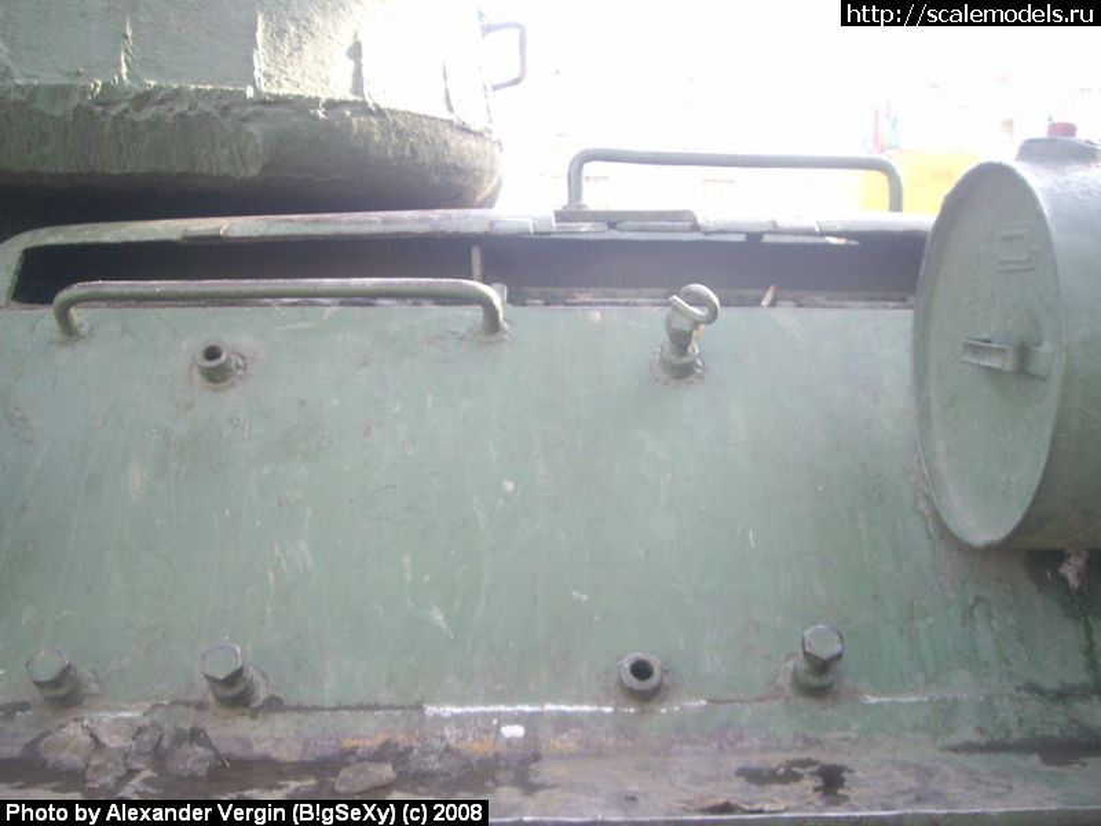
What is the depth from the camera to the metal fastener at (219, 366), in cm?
151.0
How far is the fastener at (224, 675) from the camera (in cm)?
118.9
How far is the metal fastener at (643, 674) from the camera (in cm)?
120.4
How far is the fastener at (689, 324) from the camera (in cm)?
148.9
